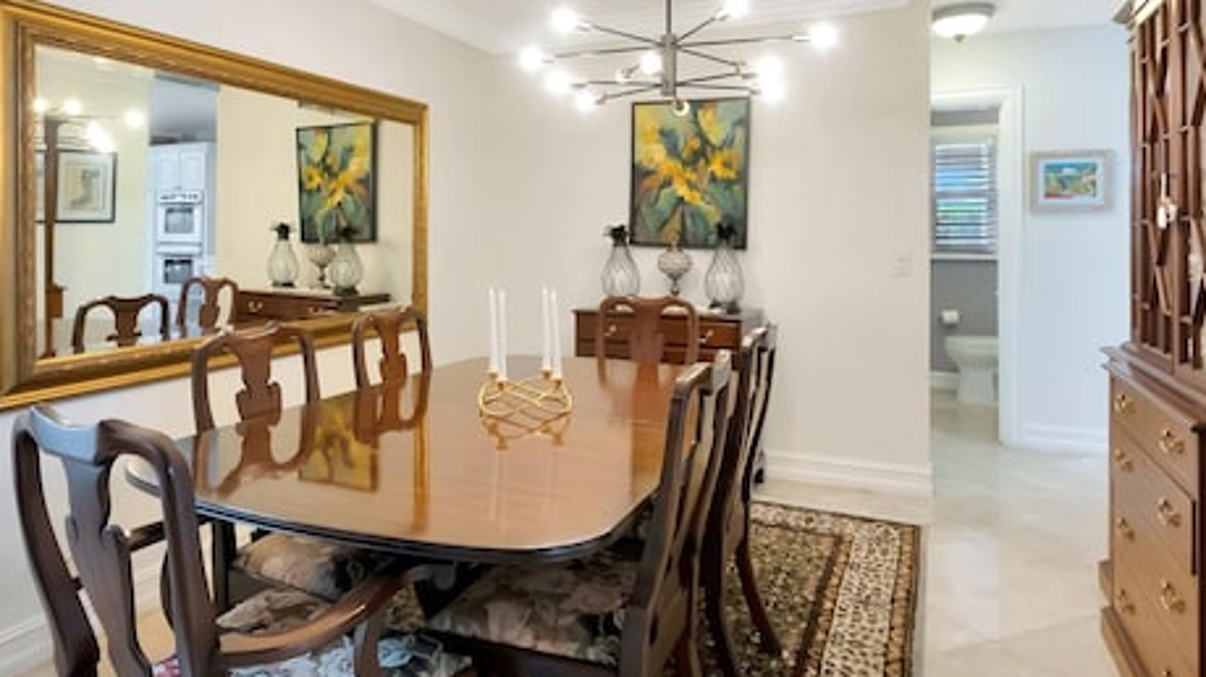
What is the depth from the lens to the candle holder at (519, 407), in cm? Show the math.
Edges: (476, 407), (574, 407)
True span across the line of sight ≈ 29.2 cm
Span in pixels = 574 - 476 = 98 px
Focal length ≈ 780 px
Depth = focal length * true span / span in pixels = 780 * 29.2 / 98 = 232.4 cm
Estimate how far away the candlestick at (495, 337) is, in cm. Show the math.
Edges: (495, 288), (496, 376)
True span across the line of sight ≈ 26.0 cm
Span in pixels = sqrt((496 - 495)^2 + (376 - 288)^2) = 88 px
Depth = focal length * true span / span in pixels = 780 * 26.0 / 88 = 230.5 cm
